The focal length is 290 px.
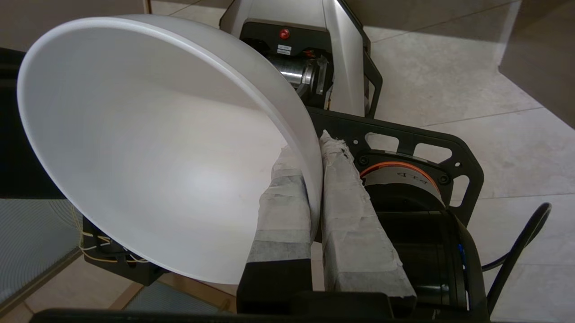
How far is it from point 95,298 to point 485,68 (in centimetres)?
351.8

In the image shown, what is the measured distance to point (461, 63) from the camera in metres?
0.932

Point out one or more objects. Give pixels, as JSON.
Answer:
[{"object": "white dish", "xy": [148, 148]}]

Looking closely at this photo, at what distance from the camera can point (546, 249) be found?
3.711 feet

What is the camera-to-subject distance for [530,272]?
120.3 cm

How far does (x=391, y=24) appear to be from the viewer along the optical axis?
0.948 meters

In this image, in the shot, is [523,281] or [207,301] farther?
[207,301]

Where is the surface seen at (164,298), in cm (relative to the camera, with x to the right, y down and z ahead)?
(-87.7, 95.4, 202.4)

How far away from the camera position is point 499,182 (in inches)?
42.13

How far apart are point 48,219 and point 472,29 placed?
68.38 inches

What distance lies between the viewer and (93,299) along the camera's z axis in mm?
2806

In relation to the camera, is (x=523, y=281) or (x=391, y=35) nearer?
(x=391, y=35)

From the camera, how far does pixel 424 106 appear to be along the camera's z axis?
1035 millimetres

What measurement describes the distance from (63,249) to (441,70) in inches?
67.99

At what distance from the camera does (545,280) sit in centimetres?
119.8

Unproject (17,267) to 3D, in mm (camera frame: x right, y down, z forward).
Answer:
(-1089, 421, 1152)

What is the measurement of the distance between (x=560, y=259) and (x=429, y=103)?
0.833 metres

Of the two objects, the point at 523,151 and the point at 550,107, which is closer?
the point at 550,107
